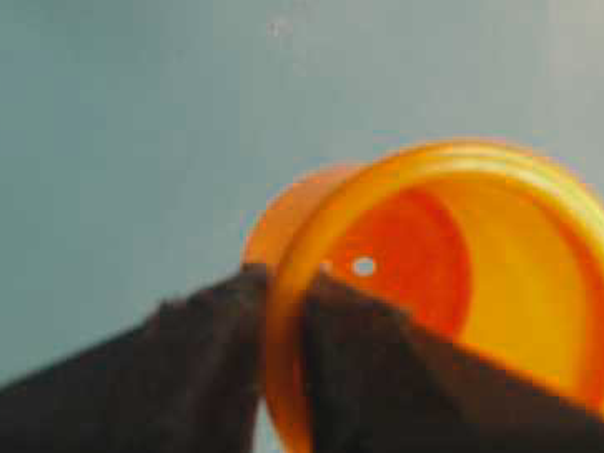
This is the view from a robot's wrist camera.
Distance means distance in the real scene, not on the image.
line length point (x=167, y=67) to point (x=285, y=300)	0.202 m
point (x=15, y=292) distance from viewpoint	0.328 m
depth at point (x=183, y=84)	0.335 m
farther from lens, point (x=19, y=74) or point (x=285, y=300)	point (x=19, y=74)
